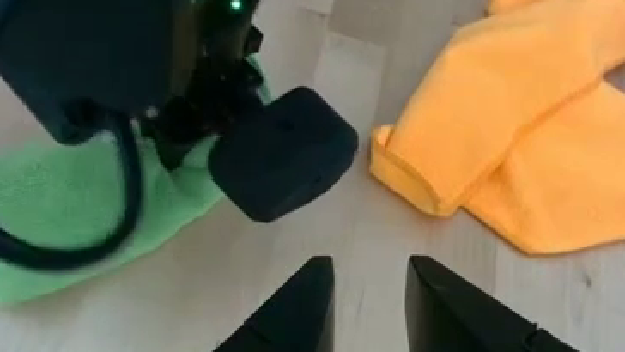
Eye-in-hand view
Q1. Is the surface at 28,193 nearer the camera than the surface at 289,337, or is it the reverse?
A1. the surface at 289,337

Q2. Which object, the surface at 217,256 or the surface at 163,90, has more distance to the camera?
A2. the surface at 217,256

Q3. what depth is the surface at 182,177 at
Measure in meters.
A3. 0.325 m

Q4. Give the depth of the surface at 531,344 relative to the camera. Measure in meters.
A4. 0.068 m

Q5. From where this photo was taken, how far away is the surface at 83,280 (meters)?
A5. 0.299 m

